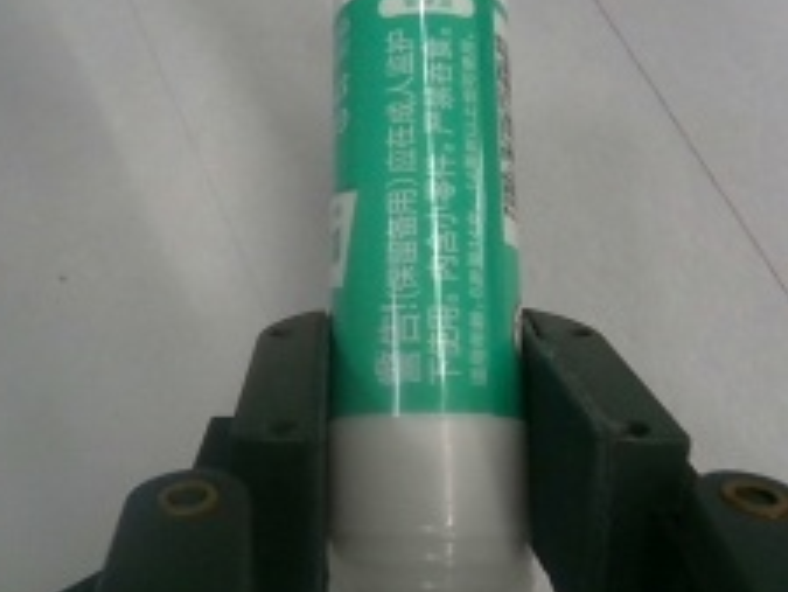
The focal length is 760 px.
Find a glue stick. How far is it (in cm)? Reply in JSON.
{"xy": [432, 569], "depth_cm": 7.1}
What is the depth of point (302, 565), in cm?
6.9
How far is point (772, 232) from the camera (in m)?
0.146
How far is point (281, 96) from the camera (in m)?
0.159
